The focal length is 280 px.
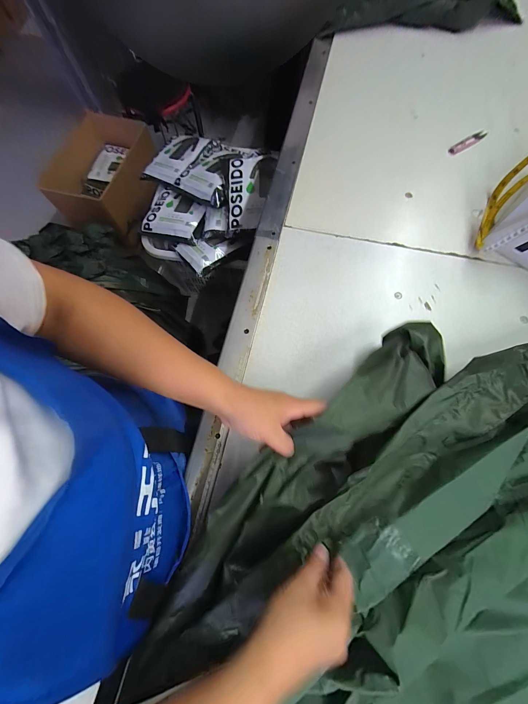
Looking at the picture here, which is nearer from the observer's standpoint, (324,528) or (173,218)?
(324,528)

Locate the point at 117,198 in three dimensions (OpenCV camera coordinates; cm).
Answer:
(-64.3, -67.7, 124.3)

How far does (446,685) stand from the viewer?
296 millimetres

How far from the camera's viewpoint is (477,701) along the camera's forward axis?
290 mm

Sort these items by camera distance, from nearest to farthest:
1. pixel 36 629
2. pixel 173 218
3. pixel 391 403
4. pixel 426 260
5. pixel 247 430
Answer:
1. pixel 36 629
2. pixel 247 430
3. pixel 391 403
4. pixel 426 260
5. pixel 173 218

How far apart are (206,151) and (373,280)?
97.7 centimetres

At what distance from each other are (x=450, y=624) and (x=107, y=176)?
1.736 metres

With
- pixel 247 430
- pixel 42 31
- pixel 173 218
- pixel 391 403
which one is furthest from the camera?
pixel 42 31

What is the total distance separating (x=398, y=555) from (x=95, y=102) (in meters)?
2.129

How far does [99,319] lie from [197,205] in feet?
2.990

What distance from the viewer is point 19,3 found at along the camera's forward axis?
131.9cm

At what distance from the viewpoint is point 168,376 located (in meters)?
0.298

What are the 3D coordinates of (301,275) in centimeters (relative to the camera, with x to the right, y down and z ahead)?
(7.1, -14.7, 54.1)

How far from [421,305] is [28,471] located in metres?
0.572

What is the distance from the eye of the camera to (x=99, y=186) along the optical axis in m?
1.325

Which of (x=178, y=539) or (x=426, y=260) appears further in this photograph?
(x=426, y=260)

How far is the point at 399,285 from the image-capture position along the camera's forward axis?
0.526 meters

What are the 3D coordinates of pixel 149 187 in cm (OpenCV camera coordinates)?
(-46.4, -66.9, 114.9)

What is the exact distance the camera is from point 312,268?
0.546 meters

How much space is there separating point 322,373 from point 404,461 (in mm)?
178

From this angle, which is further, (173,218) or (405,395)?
(173,218)

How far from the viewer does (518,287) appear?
1.741ft

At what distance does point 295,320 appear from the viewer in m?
0.511
